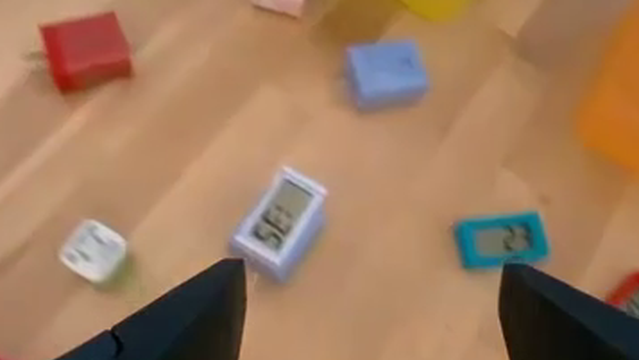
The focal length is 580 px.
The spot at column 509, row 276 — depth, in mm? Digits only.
103
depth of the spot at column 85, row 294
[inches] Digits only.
14.9
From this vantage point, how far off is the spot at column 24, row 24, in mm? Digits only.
445
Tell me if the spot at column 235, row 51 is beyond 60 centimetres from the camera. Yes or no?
no
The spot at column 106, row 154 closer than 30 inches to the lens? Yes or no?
yes
